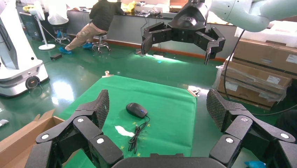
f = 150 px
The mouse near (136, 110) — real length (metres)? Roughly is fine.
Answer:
0.10
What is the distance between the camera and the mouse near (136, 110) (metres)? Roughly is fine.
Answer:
0.68
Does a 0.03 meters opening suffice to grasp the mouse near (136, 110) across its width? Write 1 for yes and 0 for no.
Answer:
0
